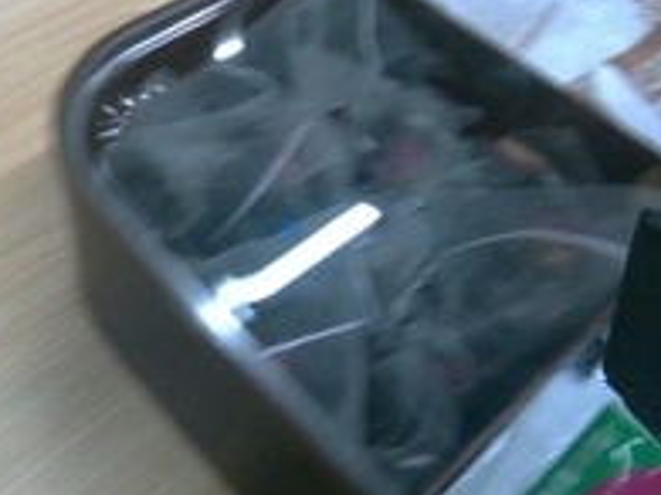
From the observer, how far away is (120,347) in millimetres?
195

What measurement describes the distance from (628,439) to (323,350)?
60mm

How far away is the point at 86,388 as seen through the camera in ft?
0.631

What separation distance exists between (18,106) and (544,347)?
0.184 m

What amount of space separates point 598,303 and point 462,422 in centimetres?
4.1

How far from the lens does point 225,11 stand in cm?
20.0

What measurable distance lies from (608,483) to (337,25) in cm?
13.5

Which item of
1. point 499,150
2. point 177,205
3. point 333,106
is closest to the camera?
point 177,205

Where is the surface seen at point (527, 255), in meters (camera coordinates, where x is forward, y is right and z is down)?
(0.177, 0.043, 0.002)

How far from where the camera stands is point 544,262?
0.176 m

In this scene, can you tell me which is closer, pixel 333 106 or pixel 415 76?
pixel 333 106

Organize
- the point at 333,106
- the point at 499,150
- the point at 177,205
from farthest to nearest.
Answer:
the point at 499,150 > the point at 333,106 > the point at 177,205

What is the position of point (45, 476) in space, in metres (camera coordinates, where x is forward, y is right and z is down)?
(0.177, -0.071, 0.058)

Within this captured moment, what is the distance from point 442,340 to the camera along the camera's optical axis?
16.8cm

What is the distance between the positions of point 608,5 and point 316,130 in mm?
146

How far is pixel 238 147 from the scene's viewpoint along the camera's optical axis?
0.568ft

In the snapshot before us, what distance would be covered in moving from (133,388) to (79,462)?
2.4cm

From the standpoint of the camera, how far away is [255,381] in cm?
13.8

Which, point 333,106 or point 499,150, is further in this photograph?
point 499,150

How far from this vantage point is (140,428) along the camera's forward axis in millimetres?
189

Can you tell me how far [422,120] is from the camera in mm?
197

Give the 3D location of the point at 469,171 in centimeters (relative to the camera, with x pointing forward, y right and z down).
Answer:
(20.5, 3.6, -2.1)
